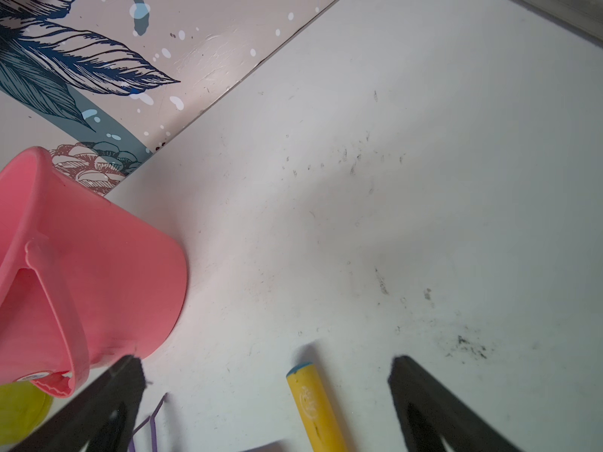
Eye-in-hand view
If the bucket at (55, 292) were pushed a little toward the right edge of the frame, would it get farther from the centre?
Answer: No
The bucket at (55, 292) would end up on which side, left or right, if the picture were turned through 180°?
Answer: Right
